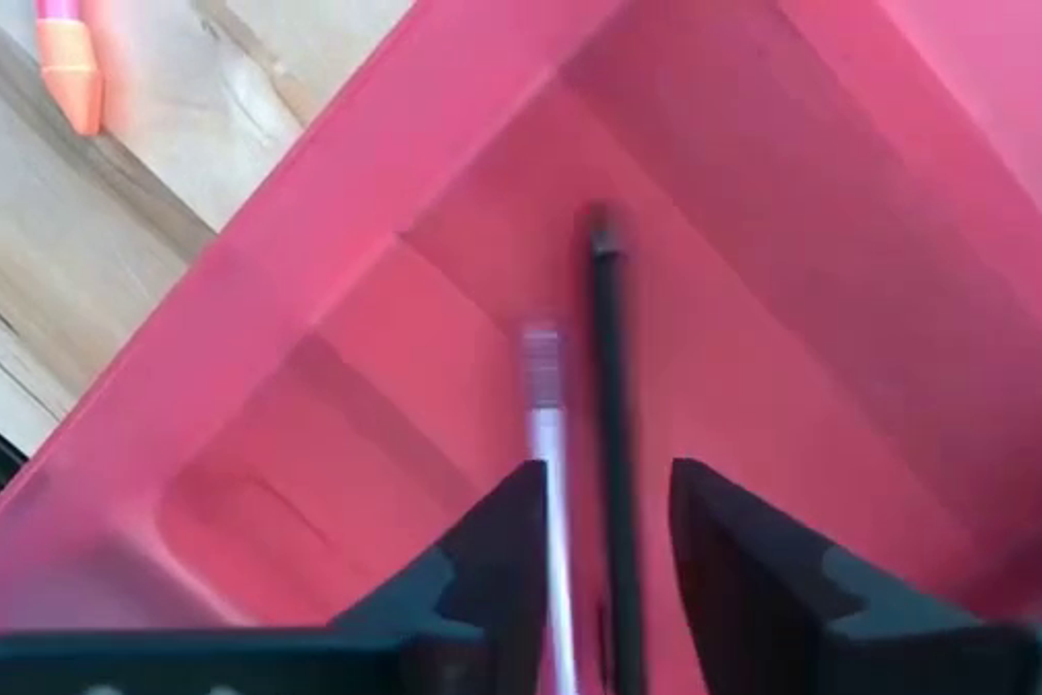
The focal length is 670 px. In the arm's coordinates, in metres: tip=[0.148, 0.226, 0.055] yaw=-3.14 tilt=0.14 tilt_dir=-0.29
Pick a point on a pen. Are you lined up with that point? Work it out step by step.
Pen: at (607, 258)
Where the gripper would land: (631, 367)
Offset right in the picture ≈ -0.007 m
Offset up in the picture ≈ 0.028 m
Picture right, in the arm's axes = (cos(yaw), sin(yaw)) = (cos(-3.14), sin(-3.14)) = (-1.000, -0.002)
Picture up, in the arm's axes = (-sin(yaw), cos(yaw)) = (0.002, -1.000)
Move = offset right × picture right + offset up × picture up = -0.007 × (-1.000, -0.002) + 0.028 × (0.002, -1.000) = (0.007, -0.028) m
Goal = tip + move = (0.148, 0.226) + (0.007, -0.028) = (0.155, 0.198) m
Length of the move = √(0.007² + (-0.028)²) = 0.029 m
Lined up (within 0.02 m)? 0.029 ≥ 0.02, so no
